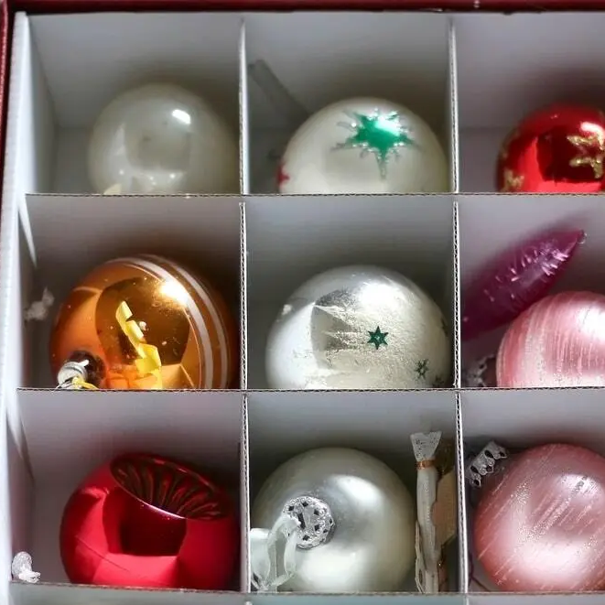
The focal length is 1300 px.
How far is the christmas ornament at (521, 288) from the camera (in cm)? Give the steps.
Edge pixels: (461, 323), (584, 231)
True size ~ 5.9 cm
Size in pixels = sqrt((584 - 461)**2 + (323 - 231)**2) = 154 px
Distance = focal length * true size / size in pixels = 1300 * 5.9 / 154 = 49.8 cm
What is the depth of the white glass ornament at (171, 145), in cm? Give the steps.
Edge pixels: (87, 146), (237, 146)
True size ~ 5.8 cm
Size in pixels = 237 - 87 = 150 px
Distance = focal length * true size / size in pixels = 1300 * 5.8 / 150 = 50.3 cm
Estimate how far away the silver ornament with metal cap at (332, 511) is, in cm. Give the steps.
Edge pixels: (250, 519), (416, 519)
True size ~ 5.8 cm
Size in pixels = 416 - 250 = 166 px
Distance = focal length * true size / size in pixels = 1300 * 5.8 / 166 = 45.4 cm
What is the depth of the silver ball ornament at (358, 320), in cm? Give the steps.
Edge pixels: (266, 346), (450, 345)
True size ~ 6.7 cm
Size in pixels = sqrt((450 - 266)**2 + (346 - 345)**2) = 184 px
Distance = focal length * true size / size in pixels = 1300 * 6.7 / 184 = 47.3 cm
